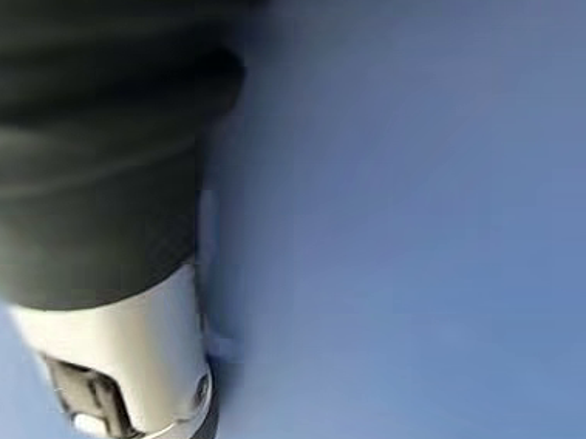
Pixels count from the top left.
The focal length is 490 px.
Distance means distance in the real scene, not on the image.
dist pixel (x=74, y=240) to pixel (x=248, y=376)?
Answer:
5.8cm
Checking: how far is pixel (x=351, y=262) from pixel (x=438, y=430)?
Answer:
4.6cm
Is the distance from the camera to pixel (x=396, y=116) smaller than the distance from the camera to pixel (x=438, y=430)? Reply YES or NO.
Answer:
YES
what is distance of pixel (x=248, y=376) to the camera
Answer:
11.1cm
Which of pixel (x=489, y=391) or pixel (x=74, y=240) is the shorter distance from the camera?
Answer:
Pixel (x=74, y=240)
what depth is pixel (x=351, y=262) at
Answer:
9.6cm
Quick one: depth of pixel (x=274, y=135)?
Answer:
8.8cm
